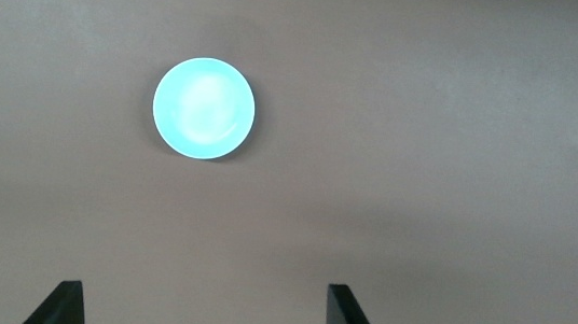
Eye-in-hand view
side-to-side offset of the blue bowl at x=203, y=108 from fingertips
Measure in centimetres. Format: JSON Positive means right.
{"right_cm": -2.8}
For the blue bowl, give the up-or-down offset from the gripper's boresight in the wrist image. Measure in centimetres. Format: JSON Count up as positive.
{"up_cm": 5.9}
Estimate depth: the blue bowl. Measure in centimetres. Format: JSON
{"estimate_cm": 52.8}
